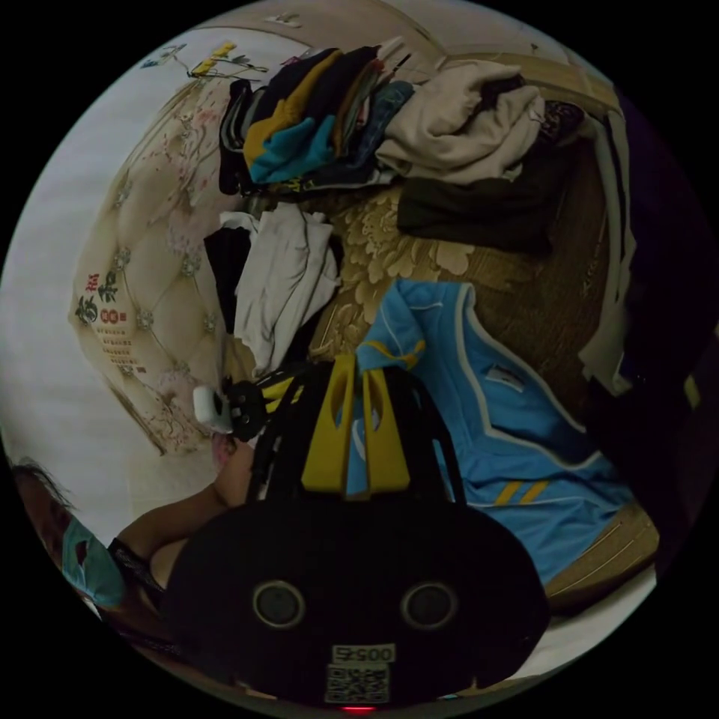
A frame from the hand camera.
For this photo, is the spot at pixel [181, 454] or the spot at pixel [444, 389] closer to the camera?
The spot at pixel [444, 389]
Depth reading at the spot at pixel [545, 408]?
186 millimeters
Now find how far the spot at pixel [444, 389] is from the spot at pixel [425, 244].
231 millimeters
